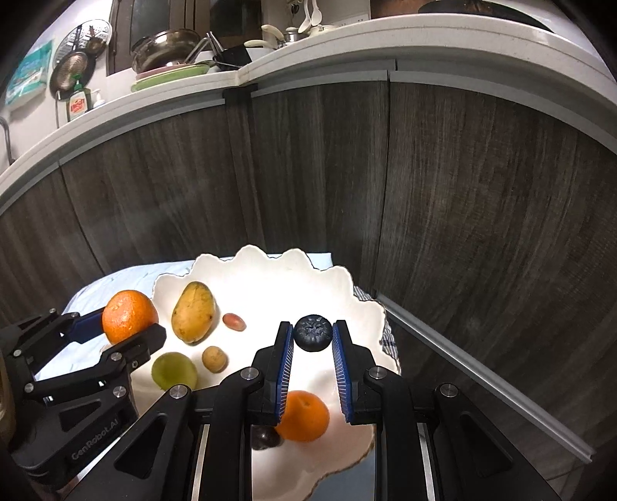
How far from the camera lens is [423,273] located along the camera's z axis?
28.3cm

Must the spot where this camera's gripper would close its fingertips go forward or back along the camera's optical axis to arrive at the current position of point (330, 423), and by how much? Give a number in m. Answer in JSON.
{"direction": "forward", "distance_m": 0.036}

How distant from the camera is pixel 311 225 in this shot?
17.56 inches

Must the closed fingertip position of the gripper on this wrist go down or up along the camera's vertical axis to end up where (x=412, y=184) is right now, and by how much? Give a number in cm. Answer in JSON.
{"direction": "up", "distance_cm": 12.8}

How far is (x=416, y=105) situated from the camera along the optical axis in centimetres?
18.8

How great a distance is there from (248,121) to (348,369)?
21.82 inches

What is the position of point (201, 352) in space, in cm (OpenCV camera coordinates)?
(-12.8, 10.1, 24.1)

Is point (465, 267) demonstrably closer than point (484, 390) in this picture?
Yes

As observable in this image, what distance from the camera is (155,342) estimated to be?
125 millimetres

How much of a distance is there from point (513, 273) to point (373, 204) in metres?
0.197

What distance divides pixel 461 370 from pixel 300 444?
0.866 feet

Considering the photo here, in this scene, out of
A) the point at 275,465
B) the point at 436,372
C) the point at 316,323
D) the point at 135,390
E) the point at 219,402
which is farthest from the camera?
the point at 436,372

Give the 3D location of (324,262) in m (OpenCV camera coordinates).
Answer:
(0.018, -0.004, 0.345)

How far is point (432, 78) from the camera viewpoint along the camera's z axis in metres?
0.156

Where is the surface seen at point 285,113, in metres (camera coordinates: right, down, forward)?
(-0.047, -0.265, 0.355)

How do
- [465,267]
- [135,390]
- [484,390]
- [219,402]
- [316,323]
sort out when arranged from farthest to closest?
[484,390] > [465,267] > [135,390] > [316,323] > [219,402]

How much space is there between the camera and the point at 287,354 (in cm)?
9.2

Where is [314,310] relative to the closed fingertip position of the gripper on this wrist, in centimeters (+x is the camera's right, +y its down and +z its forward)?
(0.1, 1.4, 12.9)

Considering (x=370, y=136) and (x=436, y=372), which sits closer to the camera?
(x=370, y=136)

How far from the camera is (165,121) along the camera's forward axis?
35.4 centimetres

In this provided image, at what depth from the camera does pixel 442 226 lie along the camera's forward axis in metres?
0.233

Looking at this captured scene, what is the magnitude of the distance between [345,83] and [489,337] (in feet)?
1.207

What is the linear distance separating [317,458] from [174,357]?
15.6 centimetres

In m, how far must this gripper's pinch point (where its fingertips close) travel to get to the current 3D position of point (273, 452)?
0.129

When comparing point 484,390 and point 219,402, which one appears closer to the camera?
point 219,402

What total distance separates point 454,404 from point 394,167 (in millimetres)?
257

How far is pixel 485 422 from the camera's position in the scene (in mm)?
44
